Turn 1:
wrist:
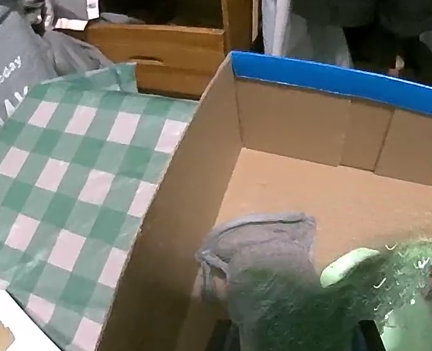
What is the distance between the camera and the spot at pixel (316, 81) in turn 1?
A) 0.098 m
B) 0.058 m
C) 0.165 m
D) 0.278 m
D

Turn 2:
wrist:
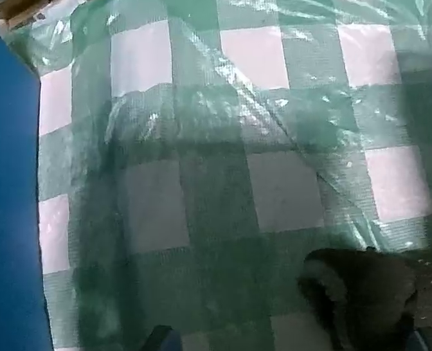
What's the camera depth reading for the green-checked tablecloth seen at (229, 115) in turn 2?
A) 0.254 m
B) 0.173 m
B

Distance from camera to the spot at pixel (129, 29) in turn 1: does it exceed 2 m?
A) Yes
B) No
B

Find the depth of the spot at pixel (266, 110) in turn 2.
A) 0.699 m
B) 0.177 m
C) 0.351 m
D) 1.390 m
B

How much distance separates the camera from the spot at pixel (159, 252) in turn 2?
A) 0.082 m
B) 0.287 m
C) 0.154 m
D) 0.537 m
C

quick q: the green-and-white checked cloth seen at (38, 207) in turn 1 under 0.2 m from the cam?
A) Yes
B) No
B

